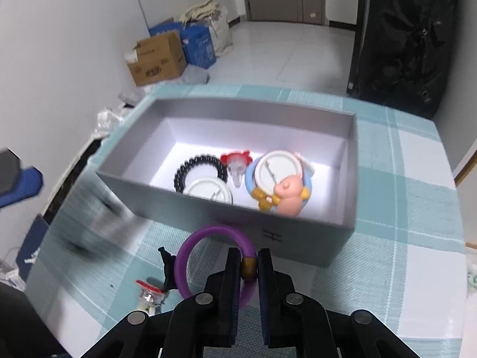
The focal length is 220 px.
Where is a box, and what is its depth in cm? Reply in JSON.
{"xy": [171, 131], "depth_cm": 22.0}
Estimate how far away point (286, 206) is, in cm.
15.4
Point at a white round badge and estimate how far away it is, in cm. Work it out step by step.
Location: (275, 165)
Opposite edges: (256, 184), (294, 155)
Size in the image = sqrt((294 - 256)^2 + (184 - 155)^2) = 48 px
Actual size: about 4.0 cm
Distance = focal length * actual size / size in the image = 220 * 4.0 / 48 = 18.3 cm
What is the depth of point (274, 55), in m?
1.25
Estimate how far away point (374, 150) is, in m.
0.20
